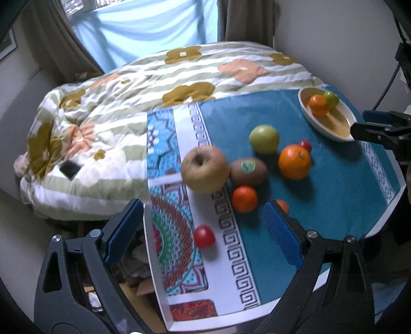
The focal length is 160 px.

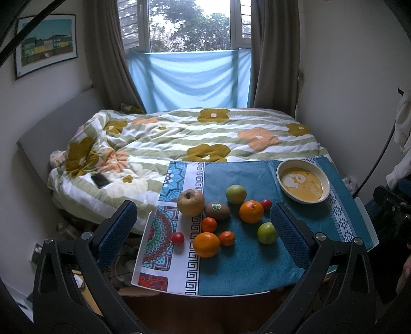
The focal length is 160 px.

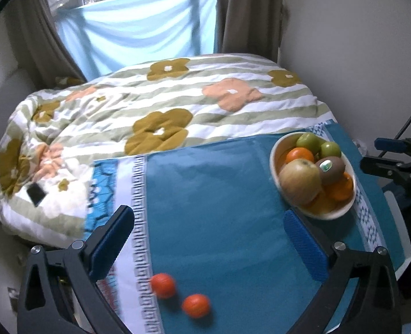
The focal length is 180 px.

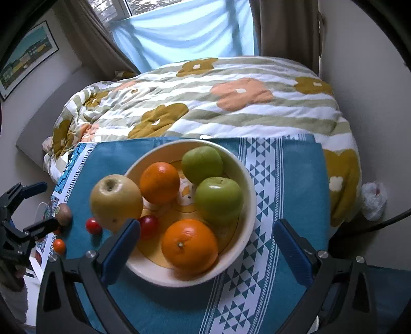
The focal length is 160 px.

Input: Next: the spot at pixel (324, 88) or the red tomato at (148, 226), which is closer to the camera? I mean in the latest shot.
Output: red tomato at (148, 226)
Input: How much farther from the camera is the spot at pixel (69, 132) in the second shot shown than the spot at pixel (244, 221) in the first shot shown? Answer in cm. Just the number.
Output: 72
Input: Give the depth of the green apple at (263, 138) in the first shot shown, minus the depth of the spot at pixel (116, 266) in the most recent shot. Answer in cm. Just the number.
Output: 18
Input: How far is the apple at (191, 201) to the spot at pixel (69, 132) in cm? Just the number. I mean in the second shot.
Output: 127
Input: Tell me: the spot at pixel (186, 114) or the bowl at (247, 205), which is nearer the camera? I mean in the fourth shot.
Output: bowl at (247, 205)
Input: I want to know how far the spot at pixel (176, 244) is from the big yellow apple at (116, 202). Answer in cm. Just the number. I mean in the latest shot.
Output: 8
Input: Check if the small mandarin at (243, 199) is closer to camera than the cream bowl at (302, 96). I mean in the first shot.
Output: Yes.
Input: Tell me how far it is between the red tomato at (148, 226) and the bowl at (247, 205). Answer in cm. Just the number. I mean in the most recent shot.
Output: 13
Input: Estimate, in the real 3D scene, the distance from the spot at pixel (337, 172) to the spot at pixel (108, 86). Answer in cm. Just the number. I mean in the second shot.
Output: 201
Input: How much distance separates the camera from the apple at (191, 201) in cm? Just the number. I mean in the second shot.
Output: 36
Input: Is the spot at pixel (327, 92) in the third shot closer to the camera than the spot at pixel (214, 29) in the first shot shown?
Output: Yes.
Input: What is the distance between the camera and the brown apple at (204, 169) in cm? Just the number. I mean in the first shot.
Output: 21
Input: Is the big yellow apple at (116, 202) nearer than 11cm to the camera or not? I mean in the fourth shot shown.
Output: No.
